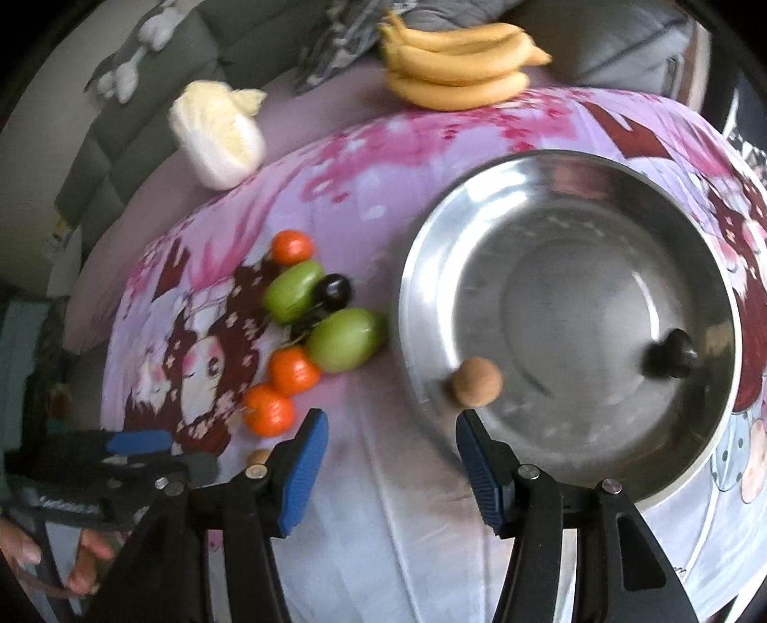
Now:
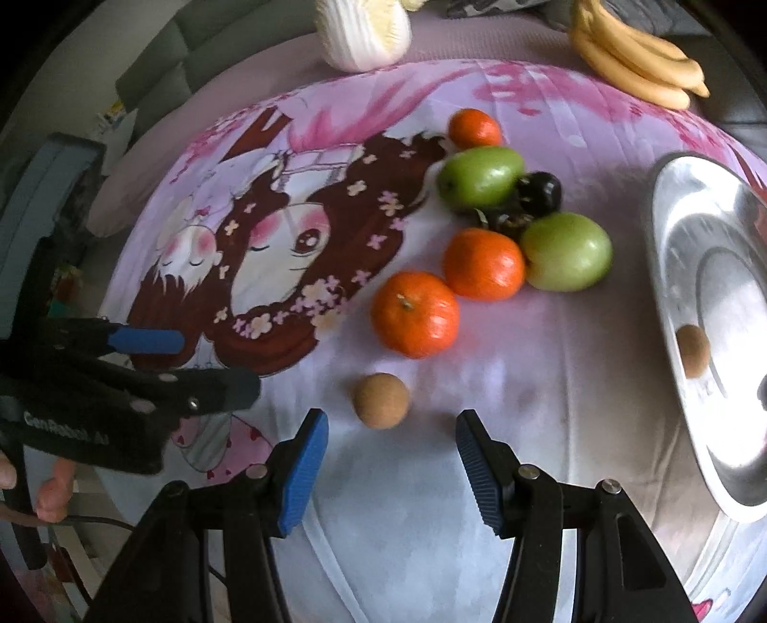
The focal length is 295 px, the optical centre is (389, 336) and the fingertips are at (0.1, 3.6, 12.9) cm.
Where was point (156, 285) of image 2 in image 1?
[135, 410]
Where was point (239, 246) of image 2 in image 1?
[178, 375]
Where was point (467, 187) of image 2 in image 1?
[278, 311]
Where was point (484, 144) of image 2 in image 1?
[297, 262]
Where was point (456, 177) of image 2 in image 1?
[269, 306]
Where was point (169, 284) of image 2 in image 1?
[144, 408]
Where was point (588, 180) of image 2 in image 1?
[379, 255]
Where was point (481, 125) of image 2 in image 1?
[289, 246]
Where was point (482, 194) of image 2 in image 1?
[289, 313]
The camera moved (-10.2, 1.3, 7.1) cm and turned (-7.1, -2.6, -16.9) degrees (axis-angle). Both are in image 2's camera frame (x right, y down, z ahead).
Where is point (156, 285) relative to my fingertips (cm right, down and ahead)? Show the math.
Match in image 1: (135, 410)
Lens distortion: too large to triangulate
Depth ≈ 21.9 cm
Right of the camera ≈ -22.9 cm
Down from the camera ≈ -5.0 cm
Offset = (right, down, depth) - fingertips = (-22.9, -5.0, 21.9) - (0.1, 3.6, 12.9) = (-23.0, -8.6, 9.0) cm
Would closing now pinch that exact spot? no
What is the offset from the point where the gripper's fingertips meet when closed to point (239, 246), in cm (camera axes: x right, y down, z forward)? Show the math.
Match in image 1: (178, 375)
Lens distortion: too large to triangulate
Depth ≈ 19.9 cm
Right of the camera ≈ -11.6 cm
Down from the camera ≈ -7.0 cm
Offset = (right, down, depth) - fingertips = (-11.6, -7.0, 19.9) - (0.1, 3.6, 12.9) = (-11.7, -10.6, 7.0) cm
Would closing now pinch that exact spot? no
